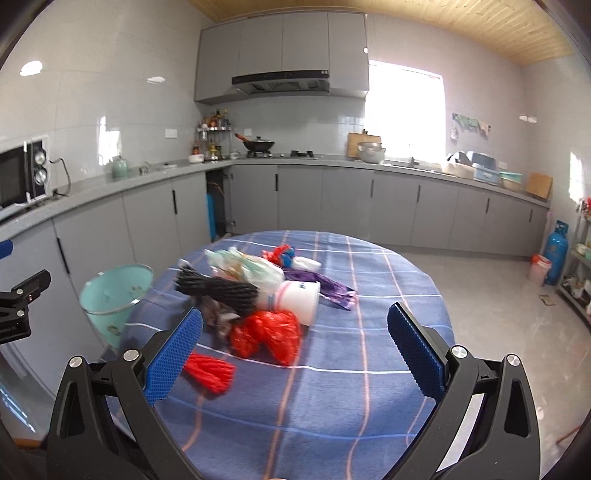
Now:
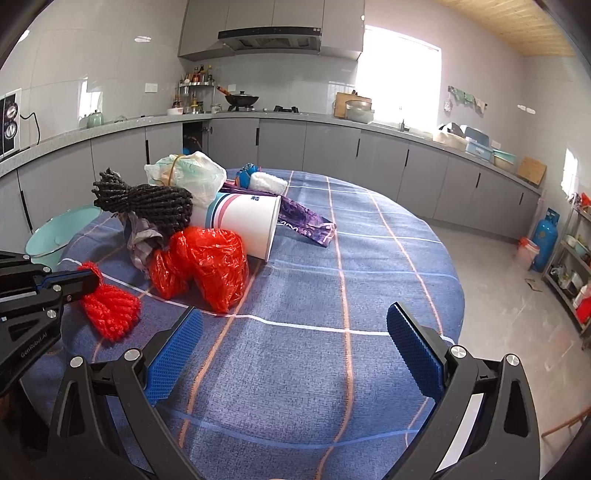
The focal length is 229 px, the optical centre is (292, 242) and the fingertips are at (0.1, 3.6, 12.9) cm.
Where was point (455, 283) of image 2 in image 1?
[447, 330]
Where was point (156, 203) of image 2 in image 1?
[233, 294]
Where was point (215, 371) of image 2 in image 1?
[291, 400]
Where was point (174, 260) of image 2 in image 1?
[251, 334]
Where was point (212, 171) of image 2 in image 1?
[272, 272]
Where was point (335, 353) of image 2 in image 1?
[358, 385]
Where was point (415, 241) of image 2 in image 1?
[418, 298]
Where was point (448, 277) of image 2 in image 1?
[441, 327]
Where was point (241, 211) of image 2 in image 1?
[293, 295]
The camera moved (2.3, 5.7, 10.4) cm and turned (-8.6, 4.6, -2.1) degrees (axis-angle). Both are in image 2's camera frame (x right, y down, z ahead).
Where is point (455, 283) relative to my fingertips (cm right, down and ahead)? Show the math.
Same point in image 1: (447, 330)
Lens distortion: too large to triangulate
Estimated depth ≈ 22.1 cm
Right of the camera ≈ 19.8 cm
Down from the camera ≈ 5.0 cm
From the fingertips = (right, down, depth) - fingertips = (19.8, 5.0, 22.1) - (0.1, 3.6, 12.9) = (19.7, 1.4, 9.2) cm
If I closed now, would that point be between the fingertips? no
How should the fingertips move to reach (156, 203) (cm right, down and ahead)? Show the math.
Same point in image 1: (233, 294)
Lens distortion: too large to triangulate
Estimated depth ≈ 17.9 cm
Right of the camera ≈ -12.3 cm
Down from the camera ≈ -3.5 cm
From the fingertips = (right, down, depth) - fingertips = (-12.3, -3.5, 17.9) - (0.1, 3.6, 12.9) = (-12.4, -7.1, 5.0) cm
If I closed now, would that point be between the fingertips? no
